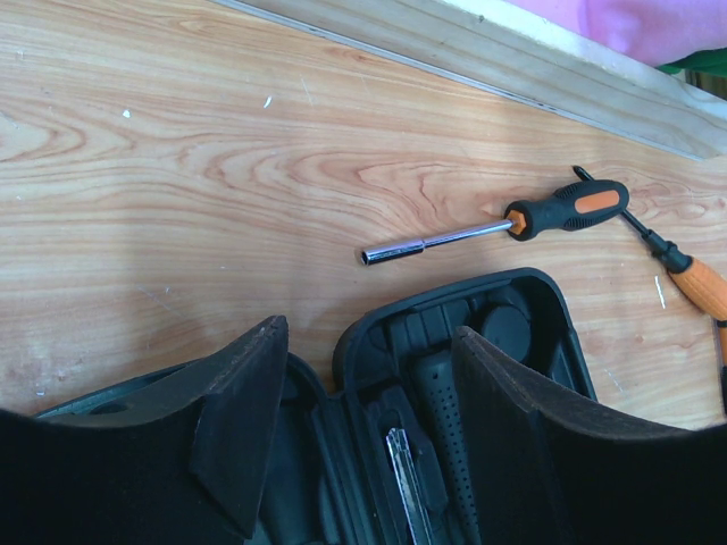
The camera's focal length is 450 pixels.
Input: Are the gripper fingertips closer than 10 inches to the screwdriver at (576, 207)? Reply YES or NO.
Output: YES
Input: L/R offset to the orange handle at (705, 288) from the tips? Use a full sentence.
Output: Measured sideways from the fingers, the position of the orange handle at (705, 288) is 10.1 inches to the right.
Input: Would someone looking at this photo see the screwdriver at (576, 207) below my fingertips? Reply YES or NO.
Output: NO.
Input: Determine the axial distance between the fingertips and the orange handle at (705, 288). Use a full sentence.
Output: Along where the gripper points, the separation between its tips and the orange handle at (705, 288) is 5.3 inches.
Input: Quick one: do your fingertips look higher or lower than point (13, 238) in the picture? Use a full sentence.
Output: In the picture, the fingertips appear lower than point (13, 238).
